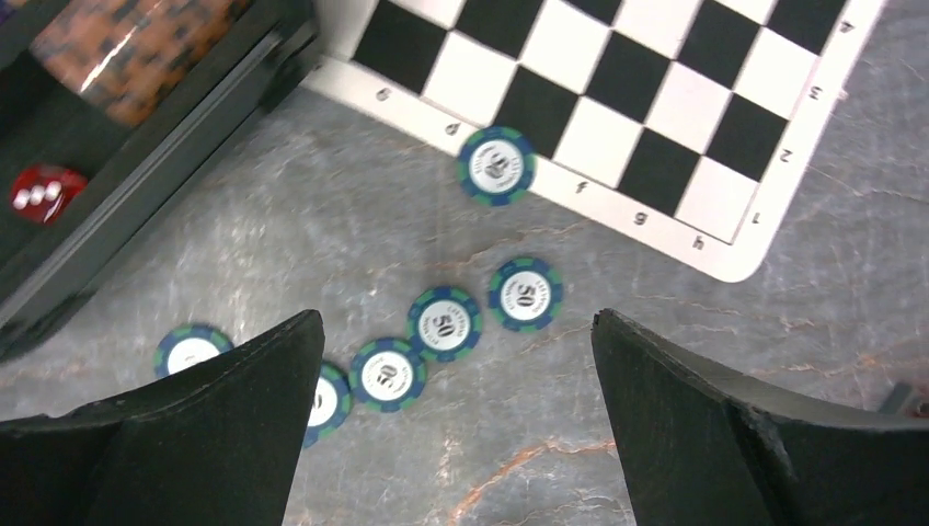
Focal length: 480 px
Approach-axis distance from fingertips to the black case at (144, 163), please. Roughly is fine. Reply in plain English.

About 6 cm along the axis.

With respect to the gripper, is the black case at (144, 163) located on the left or on the right? Reply in plain English.

Left!

Left/right offset of the red die at (46, 186) with respect to the end effector? Roughly is fine. Reply in plain English.

15 cm left, more or less.

How far is the red die at (46, 186) beyond where the jaws currently end, along the gripper axis? Roughly is fine. Reply in plain English.

5 cm along the approach axis.

